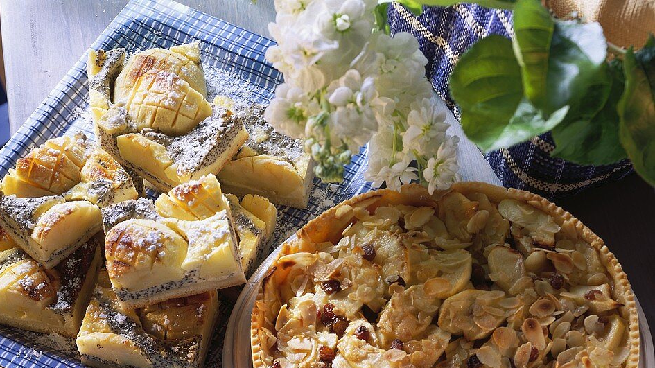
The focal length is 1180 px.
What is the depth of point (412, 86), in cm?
94.5
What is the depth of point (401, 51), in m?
0.924
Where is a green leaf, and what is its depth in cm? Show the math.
Position in the image: (496, 97)
Endpoints: (470, 48), (519, 141)
Size in the image = √((519 − 470)² + (141 − 48)²) = 105 px
Physical size ≈ 7.0 cm
Distance = focal length × physical size ÷ size in the image = 1180 × 7.0 ÷ 105 = 78.7 cm
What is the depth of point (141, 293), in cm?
111.5
